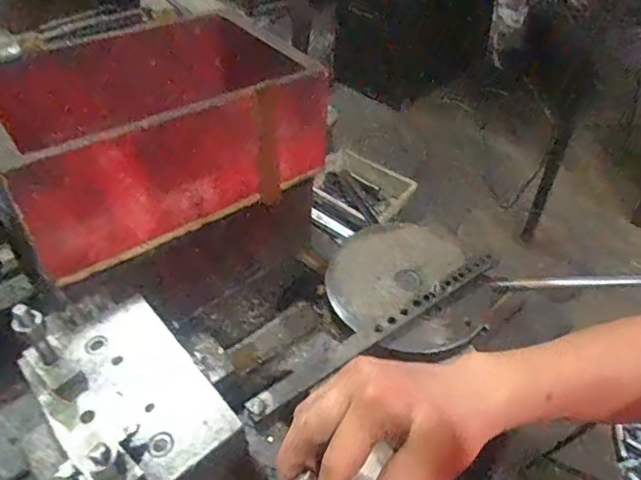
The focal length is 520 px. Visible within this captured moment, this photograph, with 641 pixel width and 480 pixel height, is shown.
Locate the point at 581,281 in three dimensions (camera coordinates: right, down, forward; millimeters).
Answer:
(325, 52, 638)

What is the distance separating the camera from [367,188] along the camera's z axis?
963 mm

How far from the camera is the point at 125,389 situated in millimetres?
466

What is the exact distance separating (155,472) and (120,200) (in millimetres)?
288

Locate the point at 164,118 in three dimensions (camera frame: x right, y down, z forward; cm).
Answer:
(-15.5, -12.2, 52.7)

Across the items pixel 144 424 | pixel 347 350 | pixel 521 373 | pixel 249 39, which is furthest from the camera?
pixel 249 39

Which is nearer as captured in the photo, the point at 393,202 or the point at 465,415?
the point at 465,415

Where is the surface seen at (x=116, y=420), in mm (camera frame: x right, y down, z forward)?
(-164, 146, 447)

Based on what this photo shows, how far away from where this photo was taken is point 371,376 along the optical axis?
29.0 centimetres

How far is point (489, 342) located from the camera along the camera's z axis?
0.732 meters

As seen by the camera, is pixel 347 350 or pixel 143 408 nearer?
pixel 143 408

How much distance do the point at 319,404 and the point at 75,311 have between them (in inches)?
13.66

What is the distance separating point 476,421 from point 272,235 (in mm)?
575

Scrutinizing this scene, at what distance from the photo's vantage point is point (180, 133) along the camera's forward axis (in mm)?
583

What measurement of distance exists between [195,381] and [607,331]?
33.5 cm

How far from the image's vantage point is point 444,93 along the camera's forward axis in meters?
0.759

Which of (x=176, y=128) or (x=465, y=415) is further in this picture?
(x=176, y=128)

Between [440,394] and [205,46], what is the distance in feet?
2.004

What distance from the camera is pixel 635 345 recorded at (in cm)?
35.8

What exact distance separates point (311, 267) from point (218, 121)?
315mm

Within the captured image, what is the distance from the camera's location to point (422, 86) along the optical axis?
2.482ft

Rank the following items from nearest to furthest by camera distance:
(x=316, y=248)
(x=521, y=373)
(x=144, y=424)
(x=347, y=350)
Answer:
(x=521, y=373)
(x=144, y=424)
(x=347, y=350)
(x=316, y=248)

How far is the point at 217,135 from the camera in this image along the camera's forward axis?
0.602 metres
